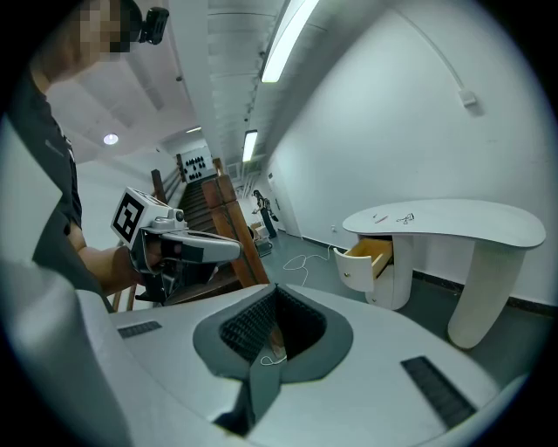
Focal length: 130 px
[request] quick q: pixel column 219, row 192 farther from cam than pixel column 388, row 202?
[reply] Nope
[request] How far does pixel column 285, row 139 lie from the point of view of this shot? Use metres. No need to be exact.
[reply] 2.2
[request] Compute the depth of pixel column 318, row 236 in camera coordinates. Use metres. No need to be exact.
[reply] 2.4
[request] How far does pixel column 302, row 189 lie from the point of view of this shot? Use metres. No need to be exact.
[reply] 2.4
